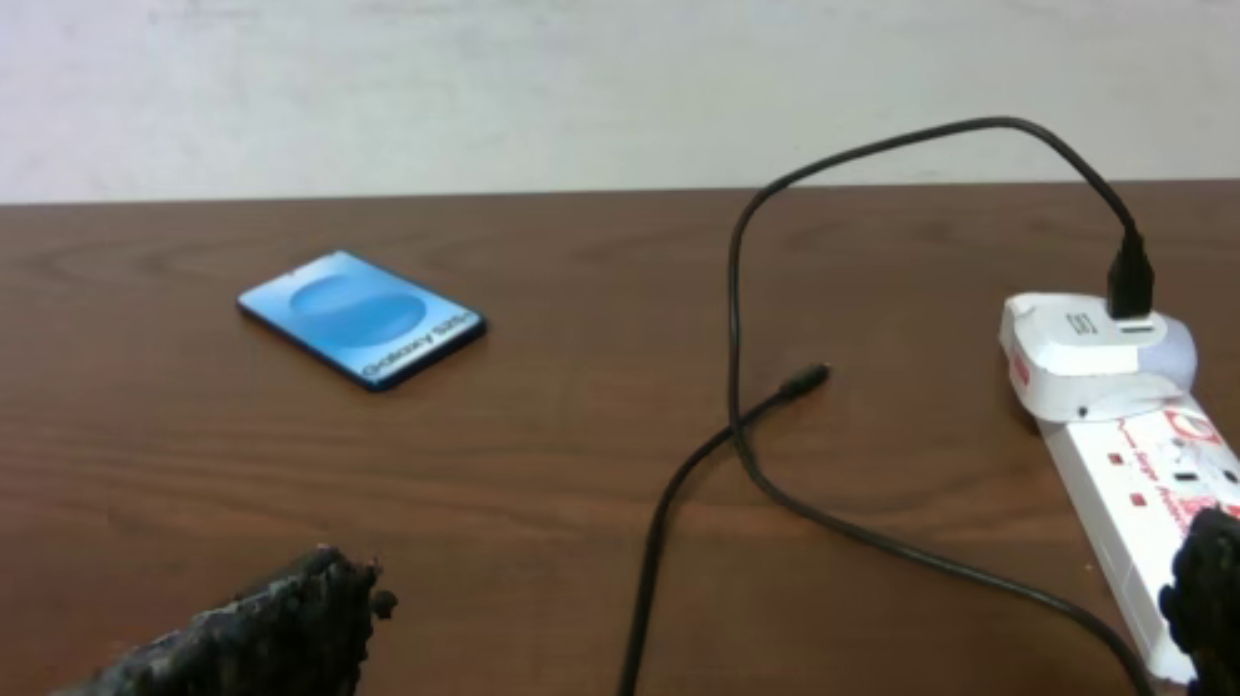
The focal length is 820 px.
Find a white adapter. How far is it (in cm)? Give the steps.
Location: (1103, 374)
Edges: (1073, 502), (1218, 433)
Apparent span = √((1218 - 1073)² + (502 - 433)²) = 161 px
Physical span ≈ 6.6 cm
Distance from the camera = focal length × physical span / apparent span = 820 × 6.6 / 161 = 33.6 cm
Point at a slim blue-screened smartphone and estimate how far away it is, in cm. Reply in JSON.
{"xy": [366, 319], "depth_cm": 44.8}
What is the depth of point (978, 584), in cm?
29.6
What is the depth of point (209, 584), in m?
0.312
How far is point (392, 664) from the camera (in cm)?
27.8
